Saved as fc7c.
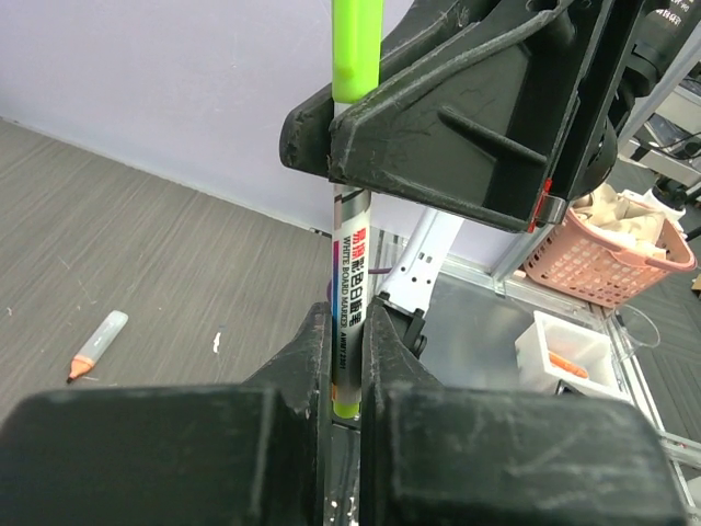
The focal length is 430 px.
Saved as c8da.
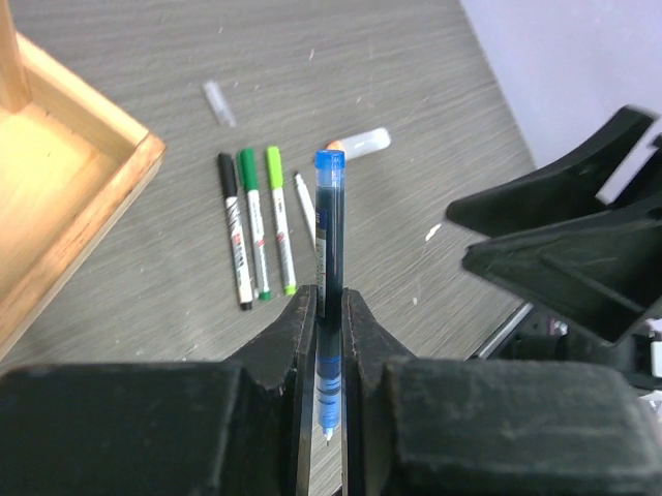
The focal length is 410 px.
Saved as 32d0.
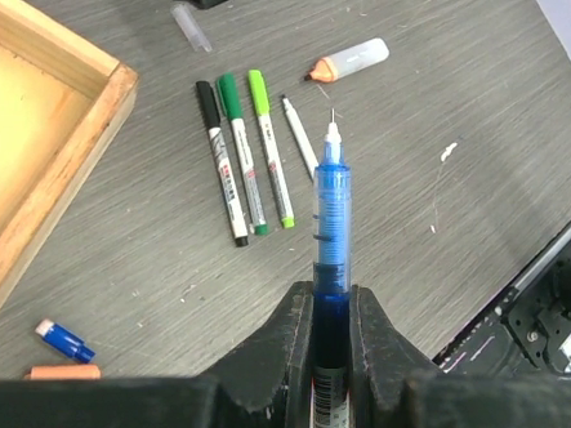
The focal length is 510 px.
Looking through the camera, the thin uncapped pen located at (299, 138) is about 45.5 centimetres away.
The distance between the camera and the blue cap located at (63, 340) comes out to 34.2 centimetres.
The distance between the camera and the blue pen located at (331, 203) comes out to 12.5 centimetres.
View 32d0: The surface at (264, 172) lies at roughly 44.0 centimetres from the camera.
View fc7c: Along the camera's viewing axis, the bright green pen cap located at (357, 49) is 9.2 centimetres out.
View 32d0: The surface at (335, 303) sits 12.9 centimetres from the camera.
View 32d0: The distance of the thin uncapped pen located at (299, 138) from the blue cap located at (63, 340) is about 24.6 centimetres.
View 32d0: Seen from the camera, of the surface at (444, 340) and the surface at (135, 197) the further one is the surface at (444, 340).
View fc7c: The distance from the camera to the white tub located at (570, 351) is 74.3 centimetres.
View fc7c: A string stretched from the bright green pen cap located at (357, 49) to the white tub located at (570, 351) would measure 77.9 centimetres.
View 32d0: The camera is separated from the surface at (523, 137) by 57.6 centimetres.
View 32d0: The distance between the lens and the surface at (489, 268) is 50.6 centimetres.
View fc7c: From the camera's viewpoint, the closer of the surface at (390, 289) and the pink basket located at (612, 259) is the surface at (390, 289).
